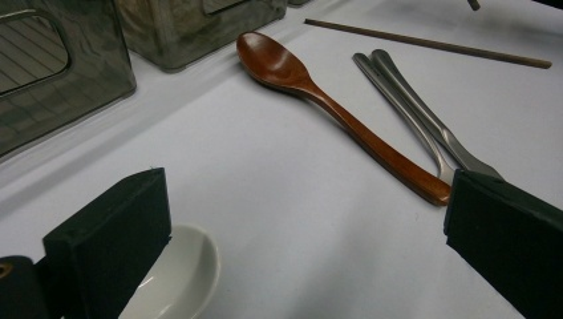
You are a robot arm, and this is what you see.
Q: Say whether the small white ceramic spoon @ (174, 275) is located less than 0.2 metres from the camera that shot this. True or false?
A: True
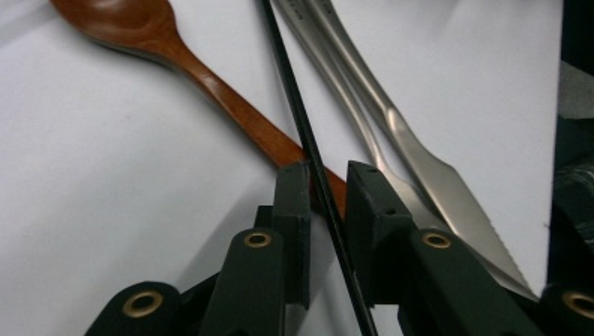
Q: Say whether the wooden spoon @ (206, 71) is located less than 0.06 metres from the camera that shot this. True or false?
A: False
